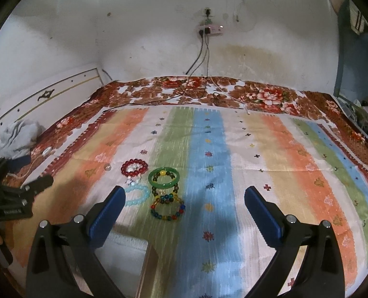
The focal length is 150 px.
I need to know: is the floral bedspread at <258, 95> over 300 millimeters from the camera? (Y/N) Y.
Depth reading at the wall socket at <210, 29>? About 707 millimeters.
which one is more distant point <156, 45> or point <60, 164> Point <156, 45> is the farther one.
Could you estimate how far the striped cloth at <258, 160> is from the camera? The camera is 382 millimeters from the striped cloth at <258, 160>.
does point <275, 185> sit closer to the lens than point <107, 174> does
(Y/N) Y.
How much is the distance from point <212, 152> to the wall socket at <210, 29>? It's about 837 millimeters.
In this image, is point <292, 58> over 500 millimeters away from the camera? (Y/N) Y.
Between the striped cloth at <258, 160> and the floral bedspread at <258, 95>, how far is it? The distance is about 609 millimeters.
